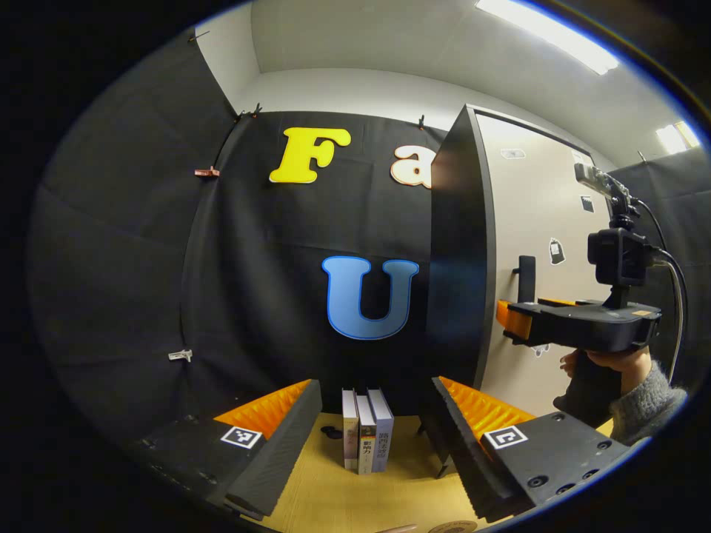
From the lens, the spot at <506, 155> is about 0.326 m away.
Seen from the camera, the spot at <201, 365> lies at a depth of 0.637 m.
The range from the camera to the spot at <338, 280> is 0.727 m.
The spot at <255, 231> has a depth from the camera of 0.731 m.
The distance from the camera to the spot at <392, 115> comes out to 0.922 m.
